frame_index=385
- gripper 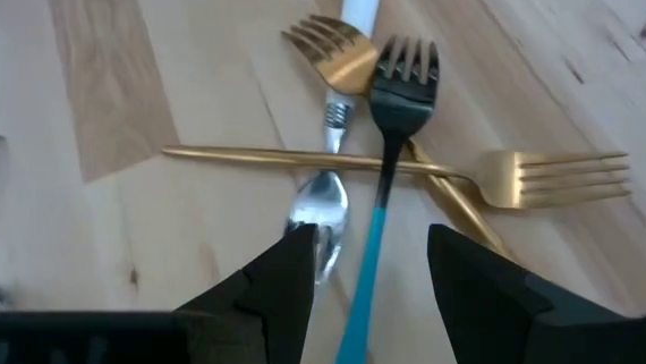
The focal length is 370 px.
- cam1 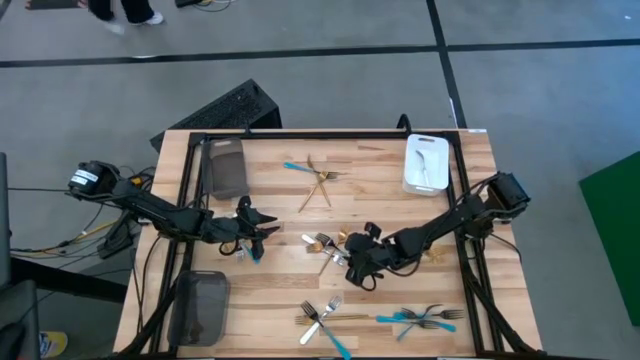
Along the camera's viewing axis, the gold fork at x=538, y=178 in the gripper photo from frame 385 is 15 cm out.
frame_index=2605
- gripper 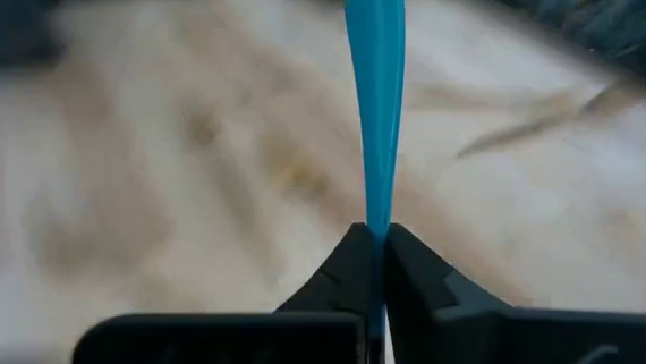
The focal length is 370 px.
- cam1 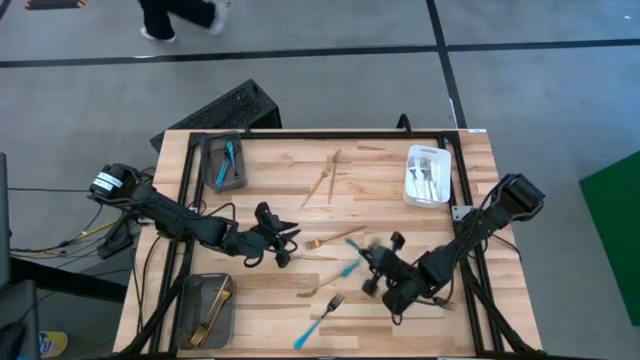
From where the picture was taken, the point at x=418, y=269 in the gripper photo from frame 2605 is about 7 cm away.
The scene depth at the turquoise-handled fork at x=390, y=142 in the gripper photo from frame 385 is 15 cm.
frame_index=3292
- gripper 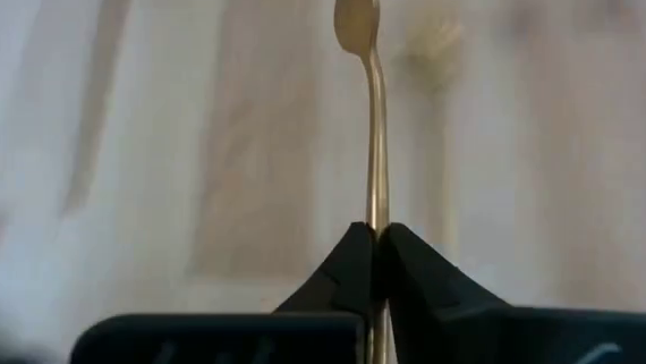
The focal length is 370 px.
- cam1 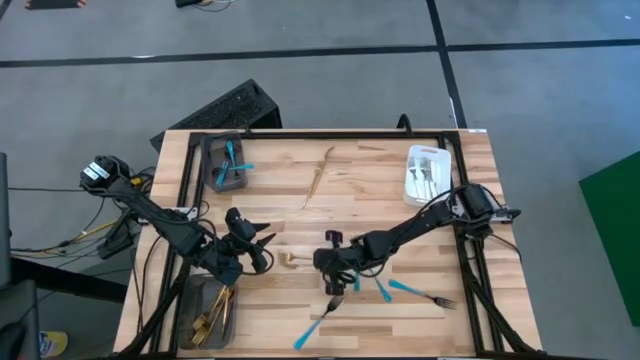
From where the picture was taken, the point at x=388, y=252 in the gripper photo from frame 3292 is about 9 cm away.
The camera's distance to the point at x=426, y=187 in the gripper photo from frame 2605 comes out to 28 cm.
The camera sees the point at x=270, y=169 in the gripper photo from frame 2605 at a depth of 29 cm.
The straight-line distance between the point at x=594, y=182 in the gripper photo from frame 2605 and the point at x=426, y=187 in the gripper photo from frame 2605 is 15 cm.
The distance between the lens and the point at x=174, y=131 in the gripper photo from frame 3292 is 16 cm.
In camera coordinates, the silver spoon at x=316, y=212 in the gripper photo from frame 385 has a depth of 15 cm.
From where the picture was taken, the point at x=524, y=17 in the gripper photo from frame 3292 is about 17 cm away.
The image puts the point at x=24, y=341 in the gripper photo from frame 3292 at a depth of 13 cm.
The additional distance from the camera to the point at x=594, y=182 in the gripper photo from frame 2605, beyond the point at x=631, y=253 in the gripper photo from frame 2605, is 5 cm.
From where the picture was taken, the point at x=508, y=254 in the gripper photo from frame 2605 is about 25 cm away.
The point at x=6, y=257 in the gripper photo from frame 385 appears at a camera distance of 16 cm.
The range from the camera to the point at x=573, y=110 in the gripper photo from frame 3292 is 15 cm.
